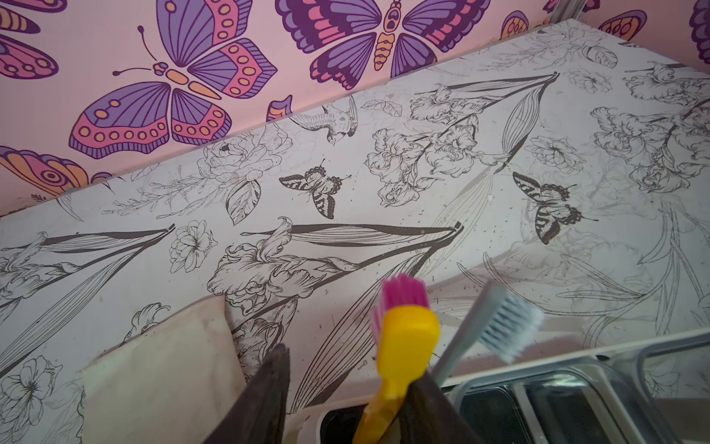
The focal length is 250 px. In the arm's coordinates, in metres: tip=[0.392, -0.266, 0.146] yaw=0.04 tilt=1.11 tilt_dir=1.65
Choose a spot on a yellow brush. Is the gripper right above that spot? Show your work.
Yellow brush: at (405, 324)
Spot straight below the gripper: (357, 388)
Gap right in the picture ≈ 0.017 m
Gap up in the picture ≈ -0.002 m
Picture right, in the arm's axes = (cos(yaw), sin(yaw)) = (cos(0.04), sin(0.04)) = (0.999, 0.040)
Picture up, in the arm's axes = (-sin(yaw), cos(yaw)) = (-0.040, 0.999)
Move = gap right × picture right + gap up × picture up = 0.017 × (0.999, 0.040) + (-0.002) × (-0.040, 0.999) = (0.017, -0.001) m
Goal = tip + move = (0.392, -0.266) + (0.017, -0.001) = (0.409, -0.267) m
Distance to move = √(0.017² + (-0.001)²) = 0.017 m
Lined up (within 0.02 m)? 0.017 < 0.02, so yes
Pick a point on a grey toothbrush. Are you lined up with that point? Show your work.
Grey toothbrush: at (501, 322)
Spot straight below the gripper: (357, 388)
Gap right in the picture ≈ 0.050 m
Gap up in the picture ≈ 0.005 m
Picture right, in the arm's axes = (cos(yaw), sin(yaw)) = (cos(0.04), sin(0.04)) = (0.999, 0.040)
Picture up, in the arm's axes = (-sin(yaw), cos(yaw)) = (-0.040, 0.999)
Move = gap right × picture right + gap up × picture up = 0.050 × (0.999, 0.040) + 0.005 × (-0.040, 0.999) = (0.050, 0.007) m
Goal = tip + move = (0.392, -0.266) + (0.050, 0.007) = (0.442, -0.259) m
Distance to move = √(0.050² + 0.007²) = 0.050 m
Lined up (within 0.02 m)? 0.050 ≥ 0.02, so no
